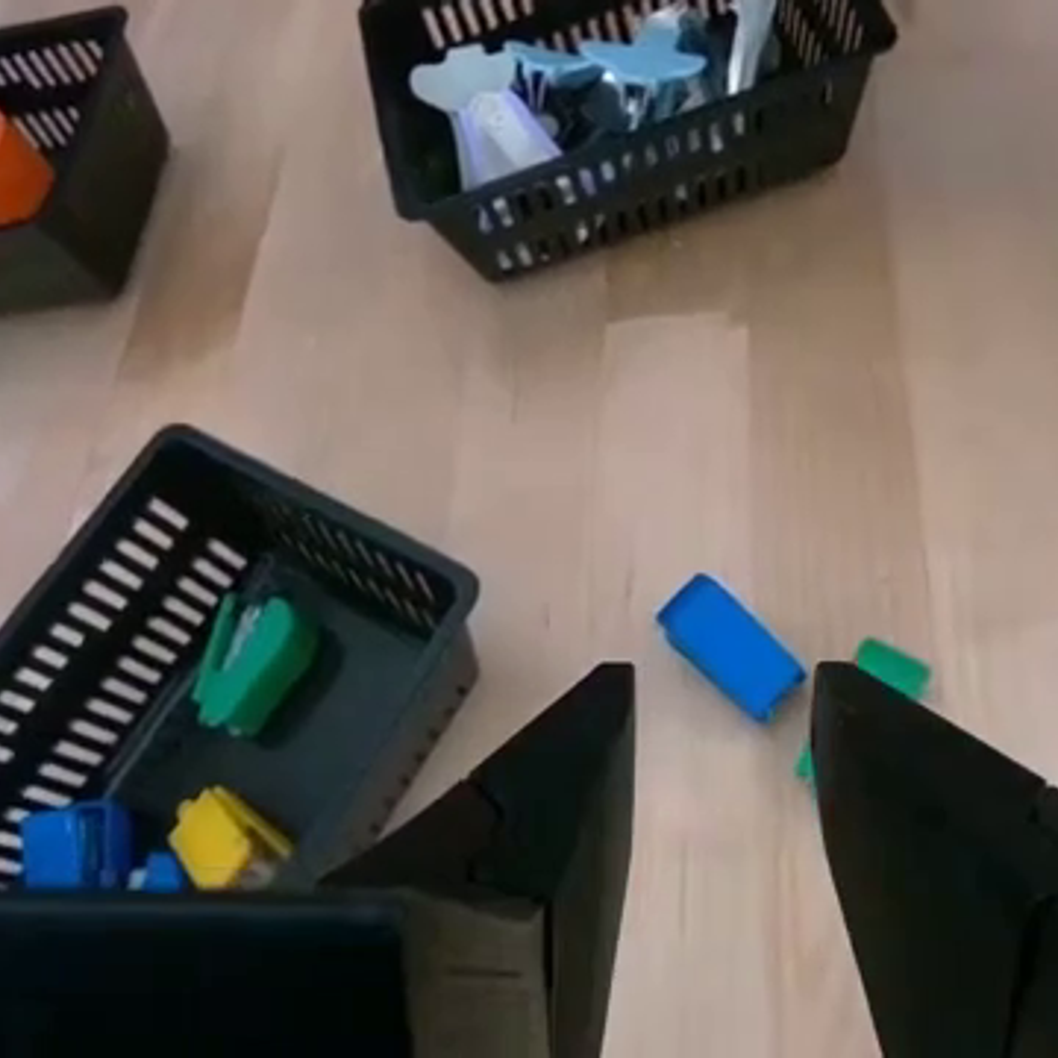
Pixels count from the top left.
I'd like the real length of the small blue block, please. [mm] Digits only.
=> 39
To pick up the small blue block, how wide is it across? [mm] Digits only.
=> 20
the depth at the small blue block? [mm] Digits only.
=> 243
